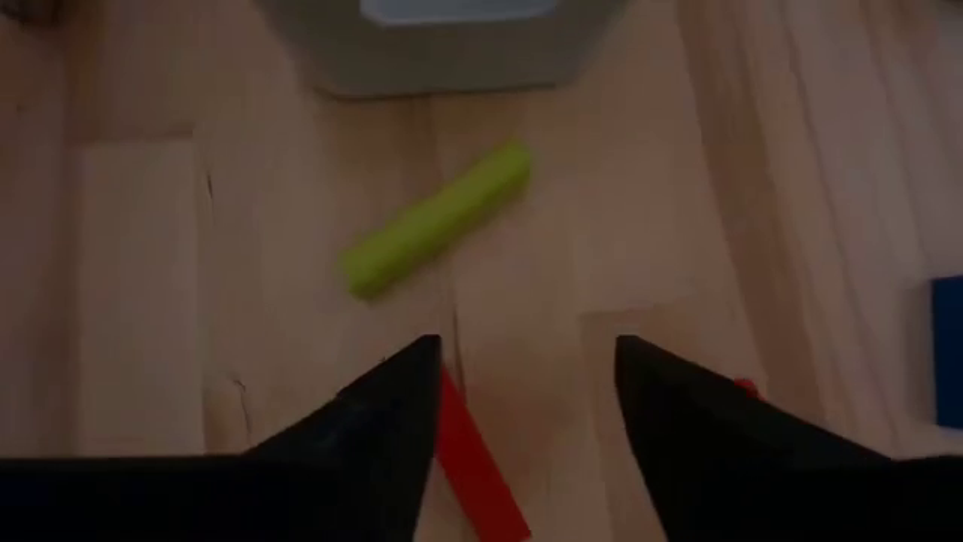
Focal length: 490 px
As viewed by the camera, the gripper fingers sit, relative to the small red bar at (479, 465), on the right.
Considering only the image's vertical axis, the way the green bar at (438, 219) lies from the small red bar at (479, 465) is up.
In the image, the sideways direction away from the green bar at (438, 219) for the gripper is right.
